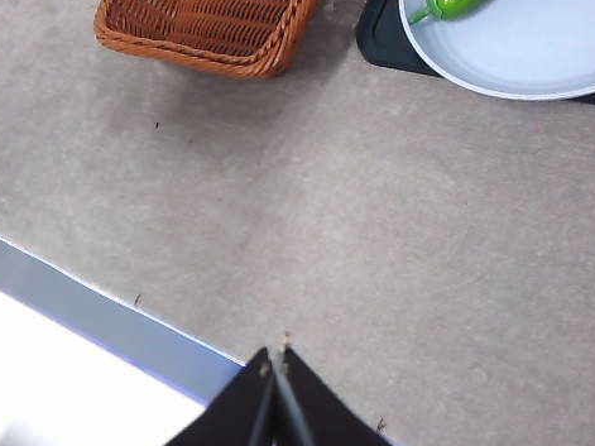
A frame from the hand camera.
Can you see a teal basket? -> no
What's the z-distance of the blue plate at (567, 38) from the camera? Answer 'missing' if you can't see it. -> 385 mm
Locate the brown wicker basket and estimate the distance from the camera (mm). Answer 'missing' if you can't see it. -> (216, 14), 507 mm
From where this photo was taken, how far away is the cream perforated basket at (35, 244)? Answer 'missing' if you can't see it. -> missing
